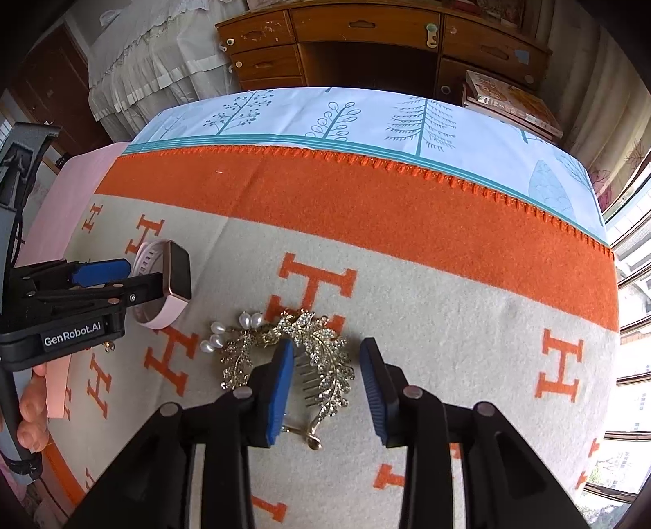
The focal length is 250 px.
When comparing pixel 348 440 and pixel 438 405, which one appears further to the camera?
pixel 348 440

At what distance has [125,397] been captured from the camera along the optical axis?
12.9cm

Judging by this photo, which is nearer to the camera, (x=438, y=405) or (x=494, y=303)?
(x=438, y=405)

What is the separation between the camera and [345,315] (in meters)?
0.13

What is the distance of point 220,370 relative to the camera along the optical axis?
131 mm

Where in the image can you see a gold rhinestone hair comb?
(322, 353)

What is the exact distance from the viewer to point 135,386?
0.13m

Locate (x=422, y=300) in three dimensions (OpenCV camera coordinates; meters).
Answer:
(0.054, 0.019, 0.131)

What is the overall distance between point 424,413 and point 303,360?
75 mm

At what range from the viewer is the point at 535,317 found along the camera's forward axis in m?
0.11

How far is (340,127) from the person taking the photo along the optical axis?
0.662 feet

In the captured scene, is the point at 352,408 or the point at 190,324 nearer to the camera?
the point at 352,408

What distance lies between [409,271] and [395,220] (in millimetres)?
36

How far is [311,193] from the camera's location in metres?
0.17

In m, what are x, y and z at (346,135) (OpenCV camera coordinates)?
(0.018, -0.111, 0.195)

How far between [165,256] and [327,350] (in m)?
0.12

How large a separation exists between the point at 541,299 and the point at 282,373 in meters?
0.16

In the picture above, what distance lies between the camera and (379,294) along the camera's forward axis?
0.14 m
